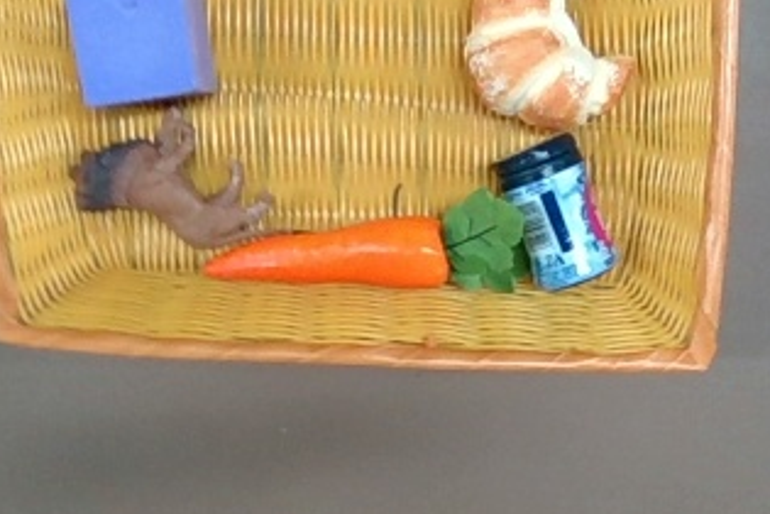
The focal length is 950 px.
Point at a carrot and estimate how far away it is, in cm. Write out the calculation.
Position in the image: (392, 250)
Edges: (223, 252), (446, 252)
Apparent span = 446 − 223 = 223 px
Real span ≈ 12.8 cm
Distance = focal length × real span ÷ apparent span = 950 × 12.8 ÷ 223 = 54.5 cm
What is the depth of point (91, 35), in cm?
47.6
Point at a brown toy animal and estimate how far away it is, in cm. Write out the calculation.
Position in the image: (138, 175)
Edges: (115, 145), (227, 244)
Apparent span = √((227 − 115)² + (244 − 145)²) = 149 px
Real span ≈ 8.1 cm
Distance = focal length × real span ÷ apparent span = 950 × 8.1 ÷ 149 = 51.6 cm
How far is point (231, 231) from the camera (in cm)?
53.7
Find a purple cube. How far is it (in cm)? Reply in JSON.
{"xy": [138, 23], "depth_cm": 47.6}
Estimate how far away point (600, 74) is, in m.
0.50
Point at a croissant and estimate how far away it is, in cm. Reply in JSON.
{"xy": [539, 77], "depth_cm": 49.3}
